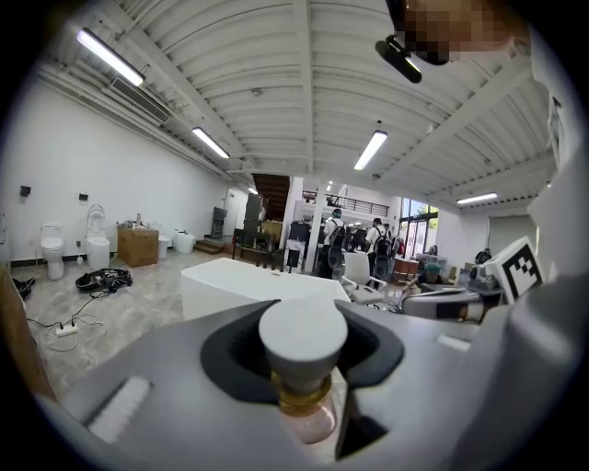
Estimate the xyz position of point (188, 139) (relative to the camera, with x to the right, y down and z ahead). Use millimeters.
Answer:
(-2656, -2314, 2434)

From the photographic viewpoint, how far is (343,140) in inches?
85.65

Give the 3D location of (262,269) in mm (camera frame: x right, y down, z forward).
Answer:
(-400, 395, 1529)

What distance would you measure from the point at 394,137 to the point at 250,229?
13.133 feet

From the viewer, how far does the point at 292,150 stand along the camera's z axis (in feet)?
9.38

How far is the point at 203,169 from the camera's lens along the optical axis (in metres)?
3.54

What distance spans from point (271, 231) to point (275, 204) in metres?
1.84

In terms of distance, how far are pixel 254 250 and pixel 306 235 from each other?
4.829 feet

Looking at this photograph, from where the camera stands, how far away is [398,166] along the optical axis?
233.9 centimetres

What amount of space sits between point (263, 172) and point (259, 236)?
1.92m

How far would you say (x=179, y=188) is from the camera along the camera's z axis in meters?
2.86

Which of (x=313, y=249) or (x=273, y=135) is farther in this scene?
(x=313, y=249)

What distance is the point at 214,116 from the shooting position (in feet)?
5.63

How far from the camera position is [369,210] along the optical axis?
6.89m

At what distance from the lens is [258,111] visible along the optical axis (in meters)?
1.74

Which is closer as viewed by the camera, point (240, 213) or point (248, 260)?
point (248, 260)

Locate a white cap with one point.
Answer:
(303,342)

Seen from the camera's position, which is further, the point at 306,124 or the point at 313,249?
the point at 313,249
